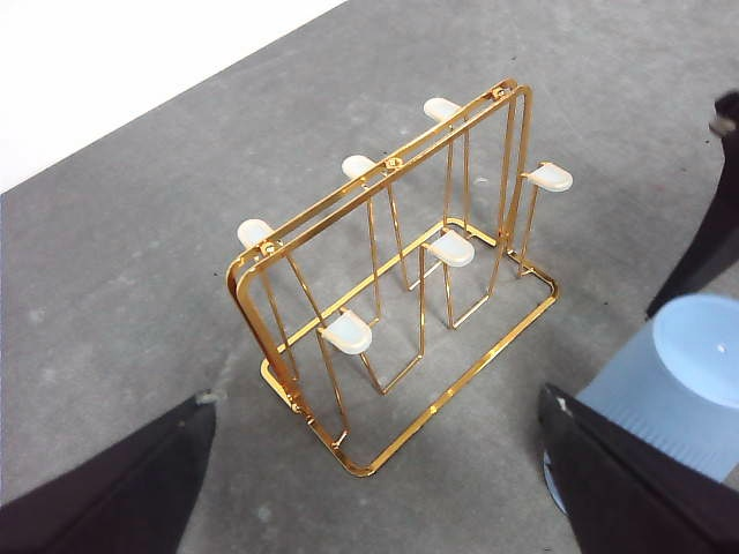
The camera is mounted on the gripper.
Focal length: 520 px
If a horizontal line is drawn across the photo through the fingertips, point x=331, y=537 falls below it.
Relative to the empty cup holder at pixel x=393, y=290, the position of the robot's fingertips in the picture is lower.
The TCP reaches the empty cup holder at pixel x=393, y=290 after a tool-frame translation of 12 millimeters right, 101 millimeters down and 324 millimeters forward.
